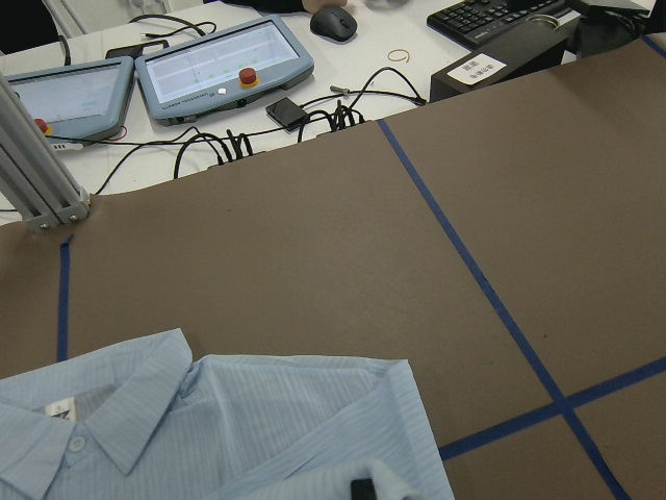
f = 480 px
Q: What depth does the camera see the surface at [160, 234] at, in inches?
A: 21.2
Q: From the camera's point of view, which is nearer: the surface at [186, 383] or the surface at [401, 151]?
A: surface at [186, 383]
Q: What depth would a depth sensor at the camera report for the surface at [181, 356], in inches?
A: 17.3
Q: Who is nearer to the camera, the surface at [60, 459] or the surface at [234, 225]?
A: surface at [60, 459]
Q: Depth estimate for the surface at [177, 417], please. I need it in inches.
A: 15.9
Q: If you stretched a string from the surface at [181, 356] straight to the surface at [234, 225], how long would it be, in inches?
A: 6.3
